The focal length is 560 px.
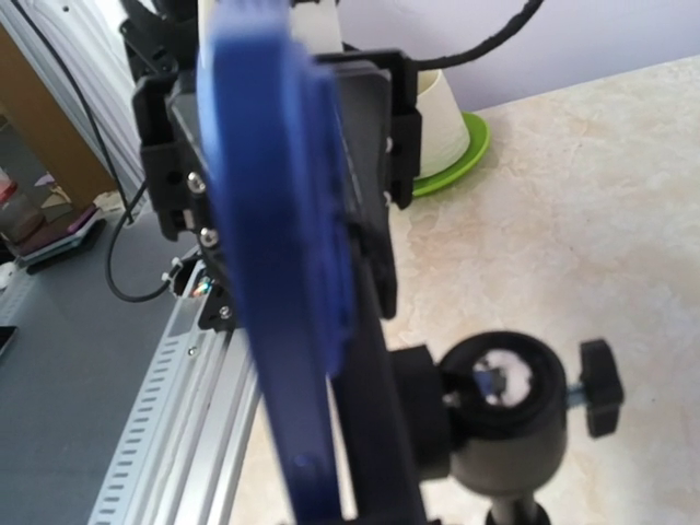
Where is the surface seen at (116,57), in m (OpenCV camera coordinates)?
(-0.183, -0.165, 0.414)

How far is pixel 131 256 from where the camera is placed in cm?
69.6

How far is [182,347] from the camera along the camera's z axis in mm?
517

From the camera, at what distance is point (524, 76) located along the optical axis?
628 millimetres

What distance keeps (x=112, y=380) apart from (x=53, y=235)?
0.360 meters

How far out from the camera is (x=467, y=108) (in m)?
0.669

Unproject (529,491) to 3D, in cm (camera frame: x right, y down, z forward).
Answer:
(3.8, 4.7, 10.7)

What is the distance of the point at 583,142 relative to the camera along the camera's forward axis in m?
0.502

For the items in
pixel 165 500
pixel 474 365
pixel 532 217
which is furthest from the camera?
pixel 532 217

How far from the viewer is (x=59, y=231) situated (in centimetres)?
76.9

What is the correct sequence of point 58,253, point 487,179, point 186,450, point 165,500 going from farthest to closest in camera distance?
point 58,253 → point 487,179 → point 186,450 → point 165,500

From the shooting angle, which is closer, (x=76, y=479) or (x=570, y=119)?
(x=76, y=479)

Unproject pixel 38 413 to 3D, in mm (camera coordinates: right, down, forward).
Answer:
(-321, 158, 531)

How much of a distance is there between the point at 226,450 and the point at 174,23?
30.3 centimetres

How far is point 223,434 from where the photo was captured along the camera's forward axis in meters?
0.419

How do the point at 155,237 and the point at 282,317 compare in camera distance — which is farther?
the point at 155,237

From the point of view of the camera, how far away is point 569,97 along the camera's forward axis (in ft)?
1.857

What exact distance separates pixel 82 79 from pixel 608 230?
662mm

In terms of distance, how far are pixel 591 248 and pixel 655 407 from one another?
0.476 ft

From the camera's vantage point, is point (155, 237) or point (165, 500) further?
point (155, 237)

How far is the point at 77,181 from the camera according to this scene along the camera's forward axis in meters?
1.564

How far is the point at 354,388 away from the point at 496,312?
1.102 ft

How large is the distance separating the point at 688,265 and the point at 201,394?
39.4 centimetres
